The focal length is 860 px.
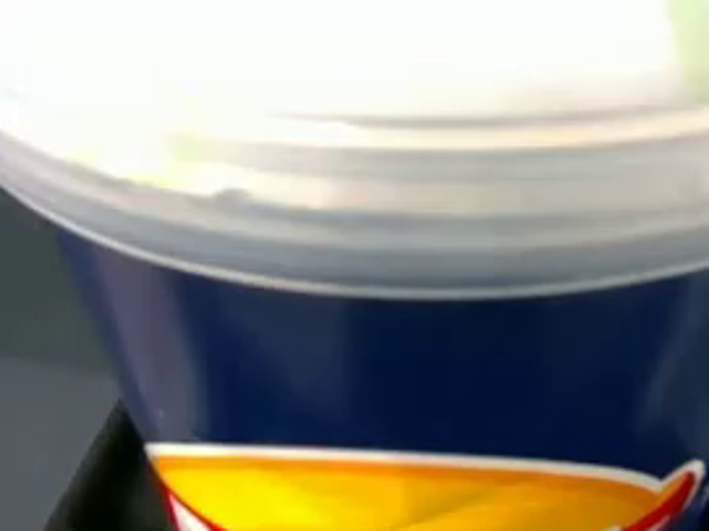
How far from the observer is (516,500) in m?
0.06

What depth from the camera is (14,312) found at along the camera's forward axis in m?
0.33

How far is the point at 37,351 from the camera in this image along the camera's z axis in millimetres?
311

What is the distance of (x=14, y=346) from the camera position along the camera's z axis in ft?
1.03

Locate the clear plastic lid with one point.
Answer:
(459, 35)

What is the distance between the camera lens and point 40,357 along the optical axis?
30.9 cm
